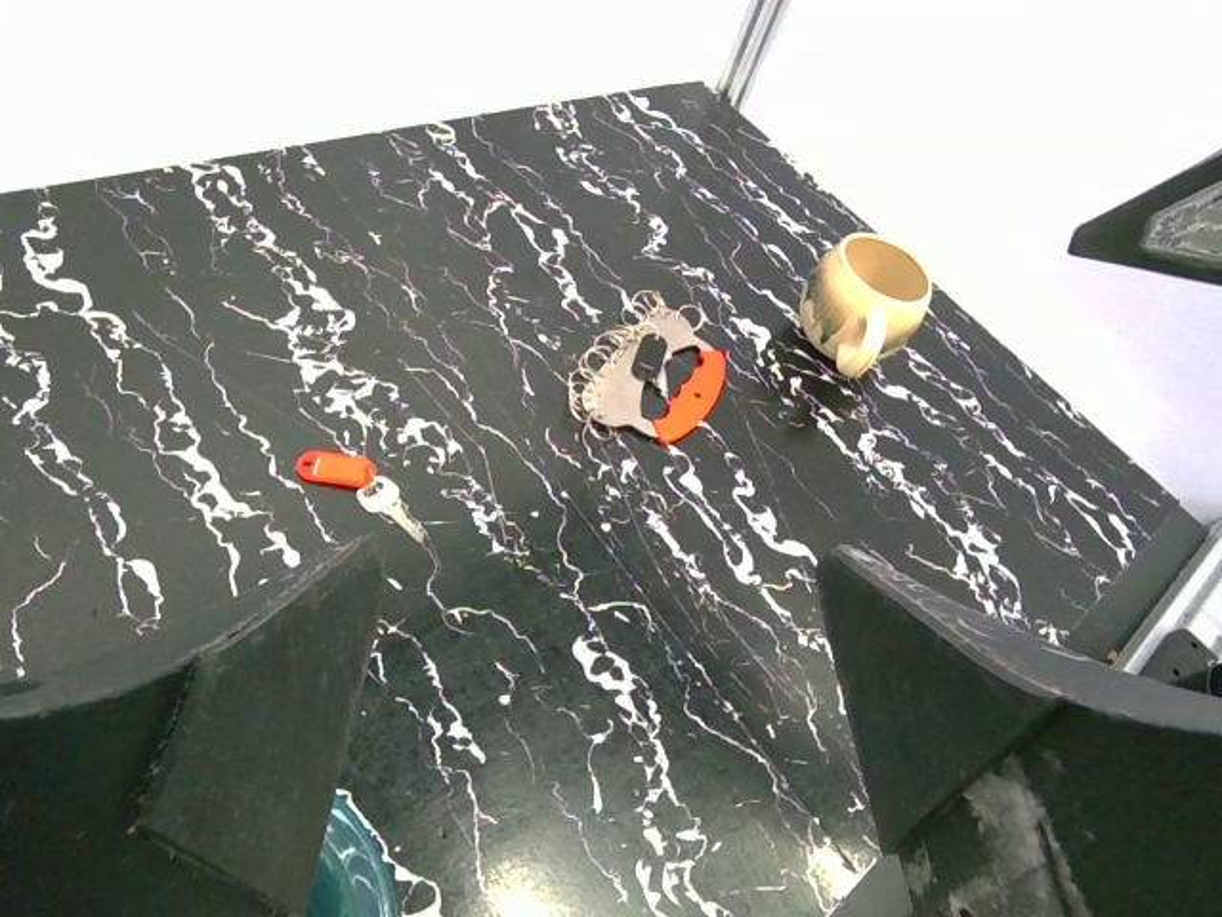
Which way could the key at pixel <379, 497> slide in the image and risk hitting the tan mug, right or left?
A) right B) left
A)

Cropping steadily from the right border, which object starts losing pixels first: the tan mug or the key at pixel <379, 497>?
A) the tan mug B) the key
A)

